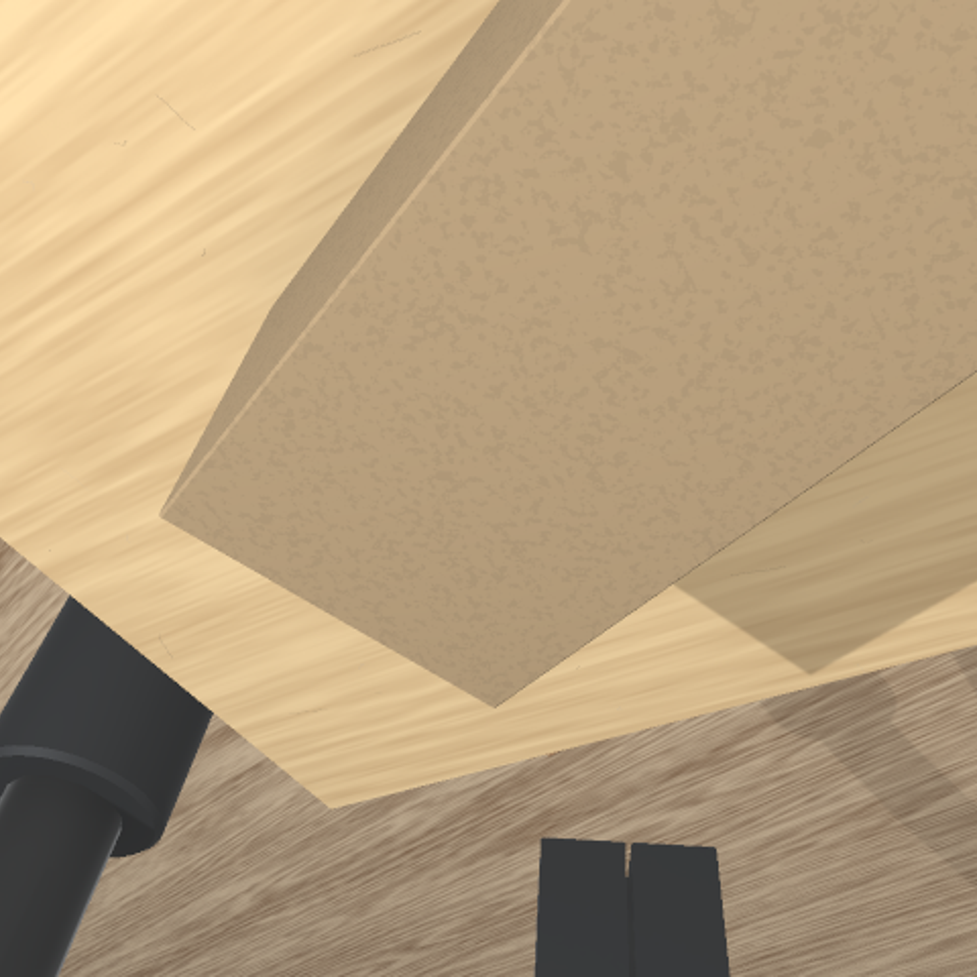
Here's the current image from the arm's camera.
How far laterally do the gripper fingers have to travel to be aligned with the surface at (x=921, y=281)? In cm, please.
Right: 5.2 cm.
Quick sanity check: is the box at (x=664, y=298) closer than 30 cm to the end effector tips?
Yes.
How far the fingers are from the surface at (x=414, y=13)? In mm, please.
213 mm.
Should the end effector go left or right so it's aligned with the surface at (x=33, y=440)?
Left.
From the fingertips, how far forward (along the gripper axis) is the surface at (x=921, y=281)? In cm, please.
10.6 cm.
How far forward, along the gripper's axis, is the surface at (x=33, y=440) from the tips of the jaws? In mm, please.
235 mm.
